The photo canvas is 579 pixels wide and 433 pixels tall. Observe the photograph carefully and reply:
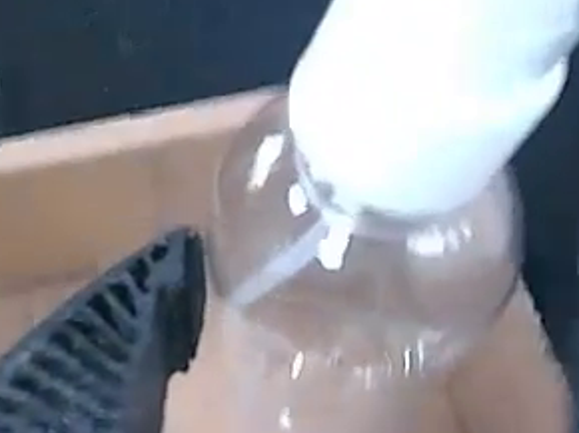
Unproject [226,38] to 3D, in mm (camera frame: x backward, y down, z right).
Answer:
(-229, -45, -16)

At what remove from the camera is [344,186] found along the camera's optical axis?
102 mm

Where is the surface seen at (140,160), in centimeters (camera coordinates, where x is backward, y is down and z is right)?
(-17.2, -1.1, -2.8)

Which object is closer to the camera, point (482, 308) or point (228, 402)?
point (482, 308)

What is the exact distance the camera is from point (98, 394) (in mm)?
101

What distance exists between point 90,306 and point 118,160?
0.206 ft

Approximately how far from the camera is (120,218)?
0.185 meters

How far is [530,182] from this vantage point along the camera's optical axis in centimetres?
21.7

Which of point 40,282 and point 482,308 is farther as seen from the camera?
point 40,282

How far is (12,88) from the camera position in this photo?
223 millimetres

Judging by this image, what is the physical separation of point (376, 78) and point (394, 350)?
0.144ft

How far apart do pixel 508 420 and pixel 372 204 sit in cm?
7.9

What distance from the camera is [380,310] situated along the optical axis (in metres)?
0.116

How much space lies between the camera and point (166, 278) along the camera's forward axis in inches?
4.59

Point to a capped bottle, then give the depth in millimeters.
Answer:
[372,338], 120 millimeters

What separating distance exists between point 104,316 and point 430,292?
0.132 ft

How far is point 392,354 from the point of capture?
0.122m
